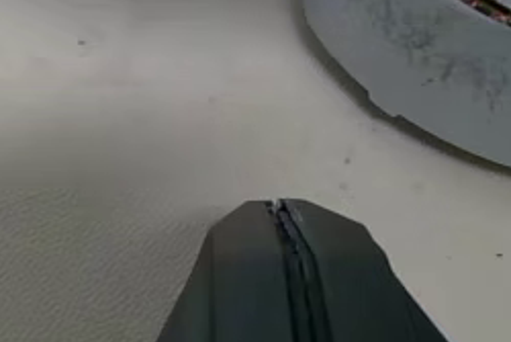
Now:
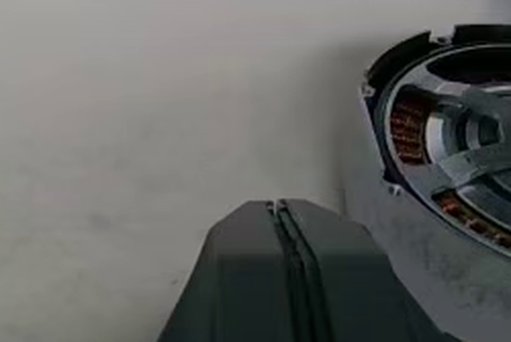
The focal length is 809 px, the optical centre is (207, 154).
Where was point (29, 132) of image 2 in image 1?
out of view
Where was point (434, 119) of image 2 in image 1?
out of view
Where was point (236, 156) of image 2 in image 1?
out of view
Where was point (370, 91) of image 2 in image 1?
out of view
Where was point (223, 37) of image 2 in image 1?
out of view
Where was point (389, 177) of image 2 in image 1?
out of view
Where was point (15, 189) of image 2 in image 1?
out of view
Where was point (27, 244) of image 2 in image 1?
out of view
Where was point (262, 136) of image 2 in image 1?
out of view
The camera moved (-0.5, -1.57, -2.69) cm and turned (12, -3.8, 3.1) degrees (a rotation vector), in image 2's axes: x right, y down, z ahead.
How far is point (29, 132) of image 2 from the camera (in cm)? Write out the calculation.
In image 1: out of view, so can't triangulate
Depth ≈ 20.1 cm
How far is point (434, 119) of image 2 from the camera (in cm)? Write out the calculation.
In image 1: out of view, so can't triangulate
Depth ≈ 17.8 cm
